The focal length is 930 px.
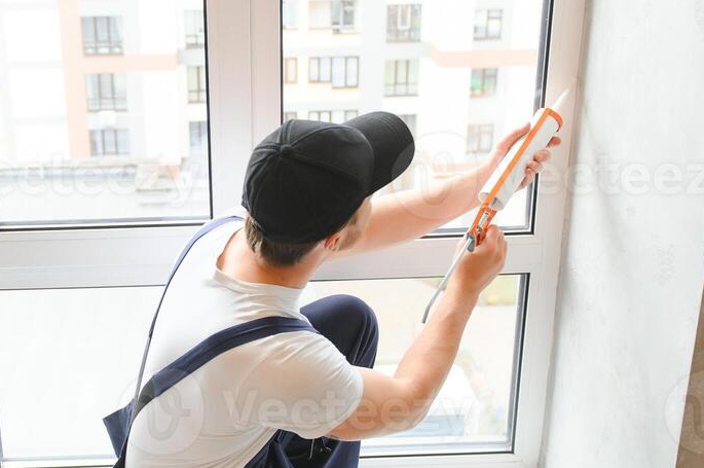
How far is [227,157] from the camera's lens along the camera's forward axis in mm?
1719

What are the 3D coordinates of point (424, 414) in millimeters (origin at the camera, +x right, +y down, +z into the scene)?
(108, 276, 1464)

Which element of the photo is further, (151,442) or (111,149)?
(111,149)

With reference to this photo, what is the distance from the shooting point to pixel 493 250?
152 cm

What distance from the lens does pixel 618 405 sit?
165 cm

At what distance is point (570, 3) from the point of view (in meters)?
1.68

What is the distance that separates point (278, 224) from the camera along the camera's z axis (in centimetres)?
135

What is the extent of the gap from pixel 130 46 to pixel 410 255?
662 mm

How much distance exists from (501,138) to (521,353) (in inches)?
18.7

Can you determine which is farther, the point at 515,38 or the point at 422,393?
the point at 515,38

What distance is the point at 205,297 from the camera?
1428 mm

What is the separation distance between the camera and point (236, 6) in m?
1.62

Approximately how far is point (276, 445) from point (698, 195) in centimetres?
76

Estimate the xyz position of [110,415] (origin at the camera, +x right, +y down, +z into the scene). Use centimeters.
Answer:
(-43, 33, 164)

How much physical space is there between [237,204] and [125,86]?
303 mm

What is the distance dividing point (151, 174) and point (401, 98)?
0.49 metres

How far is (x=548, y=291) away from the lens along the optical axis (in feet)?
6.16

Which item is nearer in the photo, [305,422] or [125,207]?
[305,422]

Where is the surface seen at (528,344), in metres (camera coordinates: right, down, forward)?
(0.35, 0.22, 1.93)

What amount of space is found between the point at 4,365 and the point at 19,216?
34cm

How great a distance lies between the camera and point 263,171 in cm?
135
